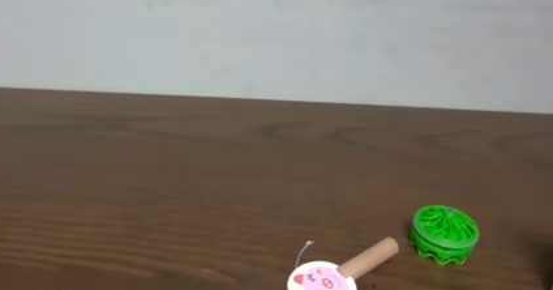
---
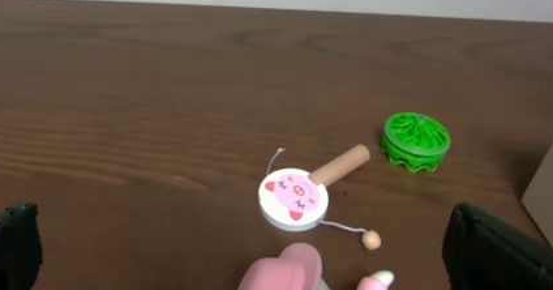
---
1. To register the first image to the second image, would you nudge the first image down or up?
up
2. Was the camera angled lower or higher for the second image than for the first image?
lower
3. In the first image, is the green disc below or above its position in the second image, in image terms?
below
